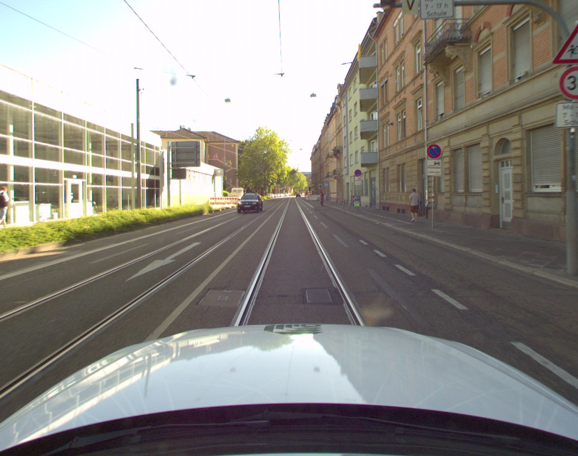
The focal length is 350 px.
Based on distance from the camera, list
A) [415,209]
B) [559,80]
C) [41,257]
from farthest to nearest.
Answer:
1. [415,209]
2. [41,257]
3. [559,80]

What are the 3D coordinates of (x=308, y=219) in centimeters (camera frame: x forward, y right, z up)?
(2022, 113, 51)

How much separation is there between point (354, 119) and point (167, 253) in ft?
117

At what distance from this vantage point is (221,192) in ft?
200

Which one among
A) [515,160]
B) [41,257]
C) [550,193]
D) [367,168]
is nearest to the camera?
[41,257]

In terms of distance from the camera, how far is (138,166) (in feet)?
89.2

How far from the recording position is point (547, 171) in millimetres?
10453

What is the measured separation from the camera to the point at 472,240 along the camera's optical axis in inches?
417

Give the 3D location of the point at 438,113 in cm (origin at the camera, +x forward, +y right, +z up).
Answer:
(1758, 778, 591)

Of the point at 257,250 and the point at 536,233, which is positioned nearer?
the point at 257,250

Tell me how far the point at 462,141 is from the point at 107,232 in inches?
604

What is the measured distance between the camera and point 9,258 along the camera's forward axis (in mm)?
8664

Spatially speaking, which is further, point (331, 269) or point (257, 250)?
point (257, 250)

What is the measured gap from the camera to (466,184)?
15055 millimetres

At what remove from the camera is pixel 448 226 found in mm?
14706

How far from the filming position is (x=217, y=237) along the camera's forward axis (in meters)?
12.1

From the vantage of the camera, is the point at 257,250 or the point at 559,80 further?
the point at 257,250

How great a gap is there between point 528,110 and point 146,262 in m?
11.9

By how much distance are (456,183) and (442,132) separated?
265cm

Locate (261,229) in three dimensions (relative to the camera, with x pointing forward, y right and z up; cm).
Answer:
(1457, -114, -4)

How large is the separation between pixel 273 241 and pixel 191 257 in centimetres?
346

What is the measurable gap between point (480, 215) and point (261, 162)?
6621 cm

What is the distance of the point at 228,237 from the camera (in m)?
12.1
